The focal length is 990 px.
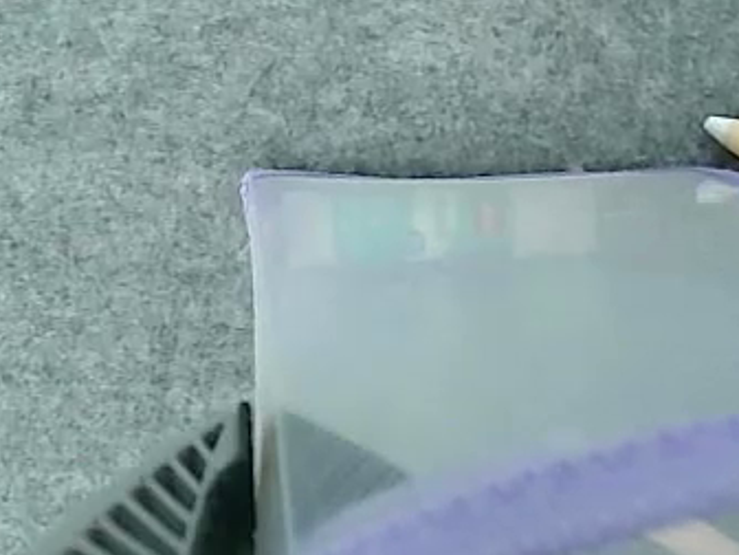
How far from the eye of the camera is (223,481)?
0.121m

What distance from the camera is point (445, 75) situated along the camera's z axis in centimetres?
29.1

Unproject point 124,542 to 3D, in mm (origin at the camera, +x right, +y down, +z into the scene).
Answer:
(-26, 28, 104)

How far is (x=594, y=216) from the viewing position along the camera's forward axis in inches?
10.60

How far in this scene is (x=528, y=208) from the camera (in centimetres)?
27.1

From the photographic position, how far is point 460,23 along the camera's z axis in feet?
0.963

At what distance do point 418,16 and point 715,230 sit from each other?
0.104 meters

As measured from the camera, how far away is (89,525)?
107mm

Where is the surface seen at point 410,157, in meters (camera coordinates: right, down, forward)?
(0.012, -0.035, 0.288)

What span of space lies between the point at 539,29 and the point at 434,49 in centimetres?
3.1

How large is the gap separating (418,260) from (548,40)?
0.272 ft

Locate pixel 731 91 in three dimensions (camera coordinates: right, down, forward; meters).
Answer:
(0.105, -0.054, 0.292)

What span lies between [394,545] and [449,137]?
20.8cm

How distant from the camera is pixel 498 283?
0.835 feet

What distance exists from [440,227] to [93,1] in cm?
12.5

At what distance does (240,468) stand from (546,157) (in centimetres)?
18.5

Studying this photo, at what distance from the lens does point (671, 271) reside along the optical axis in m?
0.252

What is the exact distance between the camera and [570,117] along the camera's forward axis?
29.1 centimetres
